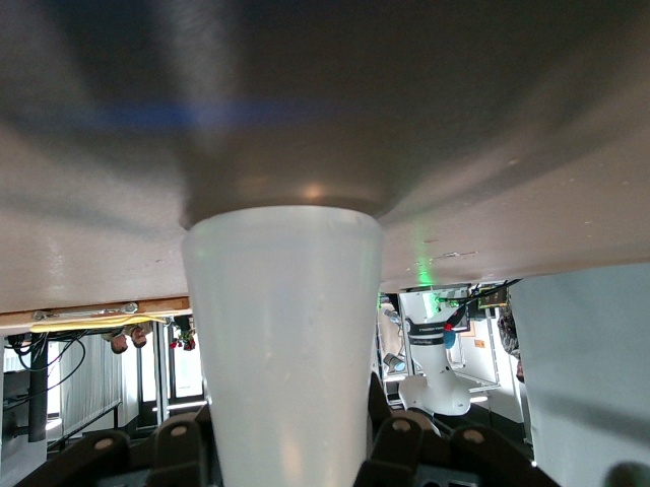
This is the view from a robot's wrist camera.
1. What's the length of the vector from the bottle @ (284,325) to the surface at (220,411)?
35mm.
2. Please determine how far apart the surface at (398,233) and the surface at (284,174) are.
105mm.
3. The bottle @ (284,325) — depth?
106mm.
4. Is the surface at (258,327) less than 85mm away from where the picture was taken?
No.
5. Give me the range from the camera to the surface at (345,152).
81mm.
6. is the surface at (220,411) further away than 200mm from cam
No.
